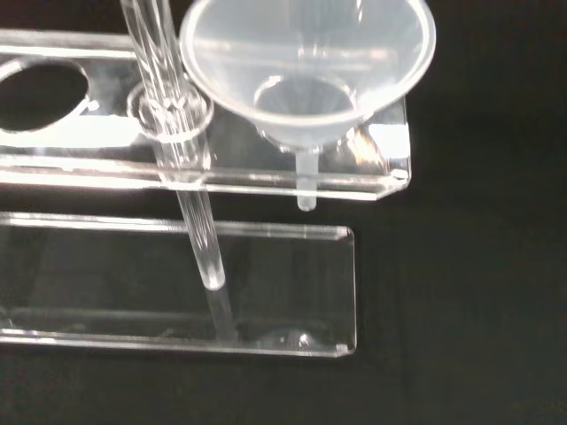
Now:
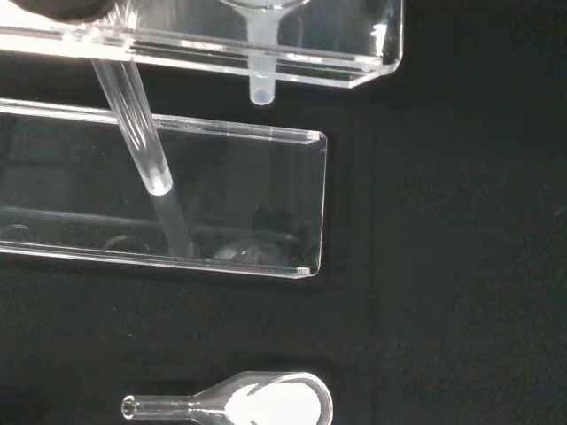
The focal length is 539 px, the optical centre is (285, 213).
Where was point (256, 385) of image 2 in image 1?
out of view
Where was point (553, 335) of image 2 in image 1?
out of view
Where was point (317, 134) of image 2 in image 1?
[345, 229]
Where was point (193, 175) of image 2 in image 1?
[240, 270]
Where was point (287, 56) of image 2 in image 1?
[326, 180]
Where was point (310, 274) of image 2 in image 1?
[348, 352]
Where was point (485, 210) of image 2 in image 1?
[498, 289]
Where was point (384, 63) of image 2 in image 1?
[399, 180]
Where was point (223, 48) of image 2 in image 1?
[279, 177]
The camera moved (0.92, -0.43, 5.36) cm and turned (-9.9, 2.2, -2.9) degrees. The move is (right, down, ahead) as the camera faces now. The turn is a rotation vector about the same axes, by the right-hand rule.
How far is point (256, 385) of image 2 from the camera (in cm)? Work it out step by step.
Match in image 1: out of view, so can't triangulate
Depth: about 27.8 cm
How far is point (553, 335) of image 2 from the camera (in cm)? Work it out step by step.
Match in image 1: out of view, so can't triangulate
Depth: about 31.6 cm
